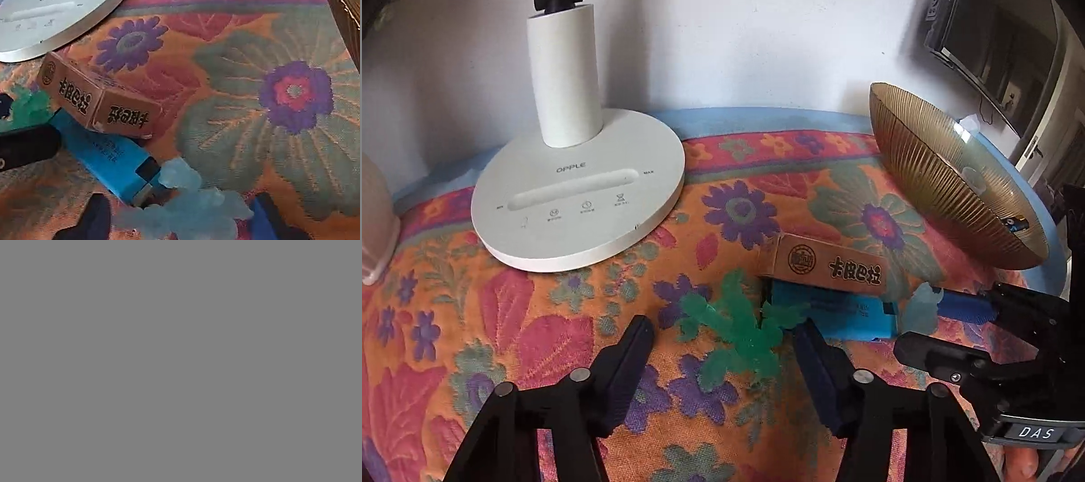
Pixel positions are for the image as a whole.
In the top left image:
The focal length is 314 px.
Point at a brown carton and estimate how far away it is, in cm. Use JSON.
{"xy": [98, 101], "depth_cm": 12.3}
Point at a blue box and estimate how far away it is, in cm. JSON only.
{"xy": [112, 157], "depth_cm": 14.0}
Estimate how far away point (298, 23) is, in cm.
18.1
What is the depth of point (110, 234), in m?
0.130
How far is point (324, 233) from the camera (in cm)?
10.8
